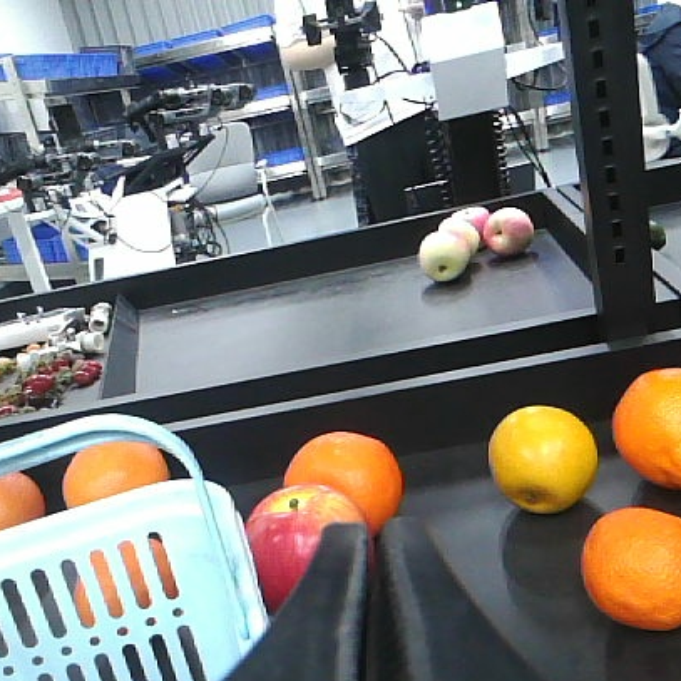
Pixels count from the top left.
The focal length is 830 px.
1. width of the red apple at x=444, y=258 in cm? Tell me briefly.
It's about 8.0 centimeters across.
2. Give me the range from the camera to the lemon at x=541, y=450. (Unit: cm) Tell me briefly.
62.0 centimeters.
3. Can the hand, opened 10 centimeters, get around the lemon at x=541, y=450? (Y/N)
Y
